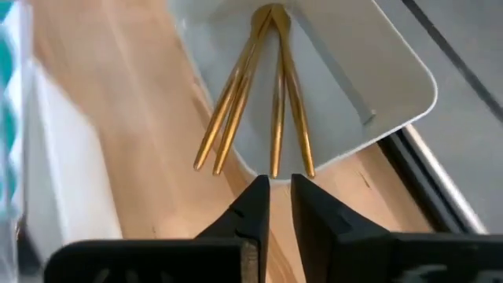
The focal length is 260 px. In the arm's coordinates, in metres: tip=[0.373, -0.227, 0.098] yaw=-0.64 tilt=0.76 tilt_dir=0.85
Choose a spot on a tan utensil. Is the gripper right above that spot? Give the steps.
Tan utensil: at (261, 22)
Where the gripper would land: (259, 214)
Error right in the image: about -0.001 m
Error up in the image: about 0.184 m
Image right, in the arm's axes = (cos(yaw), sin(yaw)) = (cos(-0.64), sin(-0.64)) = (0.802, -0.597)
Image up, in the arm's axes = (-sin(yaw), cos(yaw)) = (0.597, 0.802)
Move = error right * image right + error up * image up = -0.001 * (0.802, -0.597) + 0.184 * (0.597, 0.802) = (0.109, 0.148) m
Goal = tip + move = (0.373, -0.227) + (0.109, 0.148) = (0.482, -0.079) m
Distance to move = sqrt(0.109^2 + 0.148^2) = 0.184 m
Lined up (within 0.02 m)? 0.184 >= 0.02, so no
